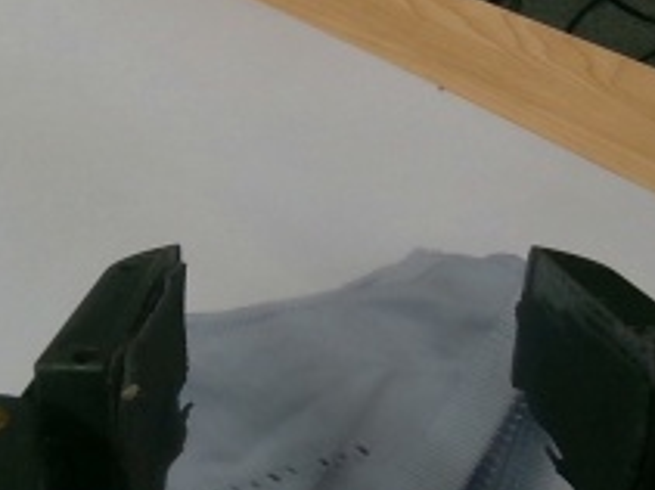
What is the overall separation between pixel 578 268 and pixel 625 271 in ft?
0.554

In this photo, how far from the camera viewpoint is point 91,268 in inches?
10.06

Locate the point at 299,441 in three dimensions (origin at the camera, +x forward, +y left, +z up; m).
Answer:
(0.154, 0.007, -0.045)

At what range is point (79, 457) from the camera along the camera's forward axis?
7.0 centimetres

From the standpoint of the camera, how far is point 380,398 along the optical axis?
0.158m

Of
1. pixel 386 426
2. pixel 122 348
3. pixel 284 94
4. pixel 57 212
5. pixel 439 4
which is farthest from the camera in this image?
pixel 439 4

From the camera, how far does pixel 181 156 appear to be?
0.292 metres

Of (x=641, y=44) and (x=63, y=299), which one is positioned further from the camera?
(x=641, y=44)

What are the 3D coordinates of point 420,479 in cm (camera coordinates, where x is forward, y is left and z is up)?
(14.9, -2.0, -5.2)

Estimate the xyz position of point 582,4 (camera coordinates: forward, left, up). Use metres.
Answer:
(1.446, -0.526, 0.498)

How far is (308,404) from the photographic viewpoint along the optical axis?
0.158m

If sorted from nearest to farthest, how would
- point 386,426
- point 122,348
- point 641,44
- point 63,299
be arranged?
point 122,348, point 386,426, point 63,299, point 641,44

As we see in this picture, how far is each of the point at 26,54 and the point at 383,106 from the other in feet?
0.626

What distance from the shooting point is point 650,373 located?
7.3 centimetres

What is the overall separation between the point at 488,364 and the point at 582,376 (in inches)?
2.99

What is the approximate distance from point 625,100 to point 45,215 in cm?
27.1

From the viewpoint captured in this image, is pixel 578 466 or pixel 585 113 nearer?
pixel 578 466

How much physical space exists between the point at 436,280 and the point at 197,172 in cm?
14.4

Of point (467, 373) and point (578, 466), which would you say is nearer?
point (578, 466)

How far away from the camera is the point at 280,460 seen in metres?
0.153

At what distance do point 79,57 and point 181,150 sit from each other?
9.7cm

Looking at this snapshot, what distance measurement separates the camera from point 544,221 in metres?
0.262

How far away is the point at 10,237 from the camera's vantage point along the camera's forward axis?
0.267 metres
